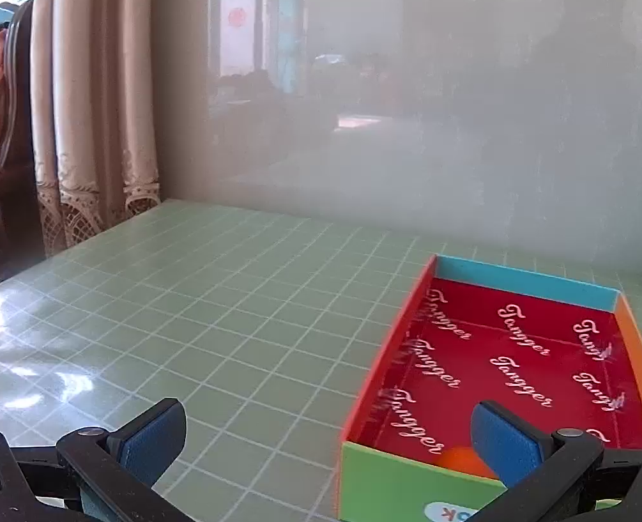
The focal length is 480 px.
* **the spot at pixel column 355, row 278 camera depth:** 483 mm
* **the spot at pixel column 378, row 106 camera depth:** 611 mm
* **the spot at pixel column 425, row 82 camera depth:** 577 mm
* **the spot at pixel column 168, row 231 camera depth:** 593 mm
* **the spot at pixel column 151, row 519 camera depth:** 63 mm
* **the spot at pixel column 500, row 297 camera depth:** 385 mm
